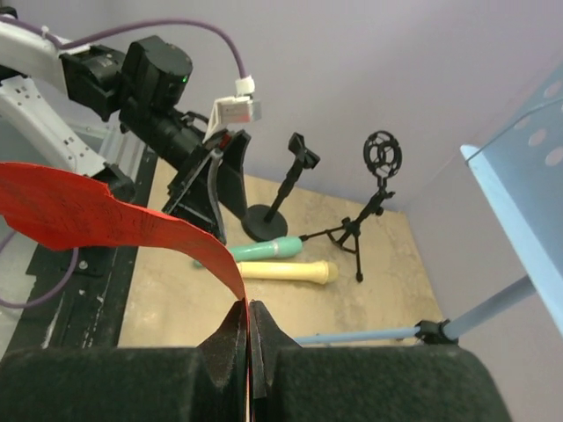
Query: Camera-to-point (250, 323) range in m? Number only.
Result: 0.110
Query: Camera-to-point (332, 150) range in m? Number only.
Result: 0.967
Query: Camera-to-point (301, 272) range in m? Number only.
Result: 0.788
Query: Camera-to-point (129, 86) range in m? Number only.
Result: 0.442
